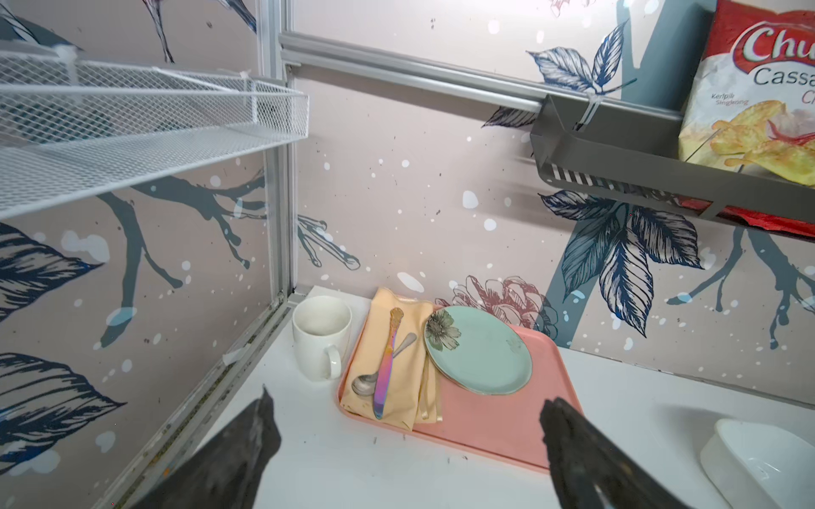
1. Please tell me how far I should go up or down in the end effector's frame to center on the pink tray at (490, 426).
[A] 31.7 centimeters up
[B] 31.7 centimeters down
B
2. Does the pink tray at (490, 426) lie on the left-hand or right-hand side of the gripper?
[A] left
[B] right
B
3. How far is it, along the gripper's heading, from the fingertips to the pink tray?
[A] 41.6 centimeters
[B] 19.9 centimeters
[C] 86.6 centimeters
B
